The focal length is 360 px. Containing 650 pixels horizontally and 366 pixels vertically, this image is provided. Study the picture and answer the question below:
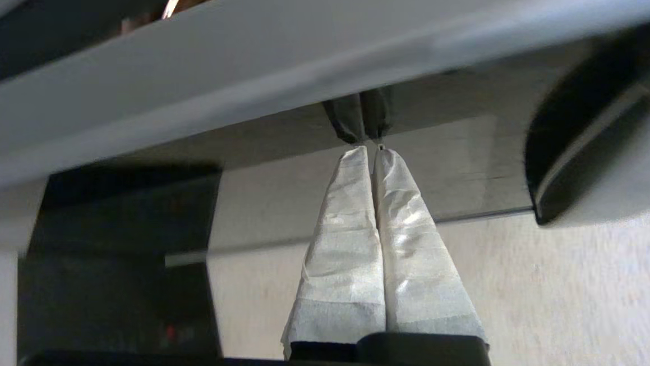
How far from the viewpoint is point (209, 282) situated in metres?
0.39

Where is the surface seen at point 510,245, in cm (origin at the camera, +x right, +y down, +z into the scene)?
(15.4, 5.2, 29.6)

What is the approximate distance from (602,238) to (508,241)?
0.07 metres

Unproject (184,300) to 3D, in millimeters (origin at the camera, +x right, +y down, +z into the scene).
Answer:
(-152, 128, 396)

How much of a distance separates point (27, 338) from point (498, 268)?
1.867 feet

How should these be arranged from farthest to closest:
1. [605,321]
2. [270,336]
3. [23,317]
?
[23,317] > [270,336] > [605,321]

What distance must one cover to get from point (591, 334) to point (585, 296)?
27 millimetres

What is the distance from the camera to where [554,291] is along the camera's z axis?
0.28 m

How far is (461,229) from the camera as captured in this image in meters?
0.31

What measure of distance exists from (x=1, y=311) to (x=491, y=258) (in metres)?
0.62

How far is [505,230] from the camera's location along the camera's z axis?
300mm

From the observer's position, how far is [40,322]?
46.6 cm

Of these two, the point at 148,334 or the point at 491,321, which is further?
the point at 148,334

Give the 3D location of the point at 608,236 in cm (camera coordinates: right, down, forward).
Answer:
(22.1, 4.2, 27.3)

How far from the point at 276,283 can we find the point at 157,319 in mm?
151

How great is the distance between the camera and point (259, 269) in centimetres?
37.1

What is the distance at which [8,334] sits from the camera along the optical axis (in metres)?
0.48

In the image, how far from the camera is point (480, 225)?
30.9cm

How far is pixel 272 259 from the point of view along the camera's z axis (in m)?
0.37

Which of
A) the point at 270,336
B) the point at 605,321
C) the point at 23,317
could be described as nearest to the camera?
the point at 605,321

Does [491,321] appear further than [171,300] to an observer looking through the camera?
No

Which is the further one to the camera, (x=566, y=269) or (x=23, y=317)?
(x=23, y=317)

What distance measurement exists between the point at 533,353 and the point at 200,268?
1.055 ft
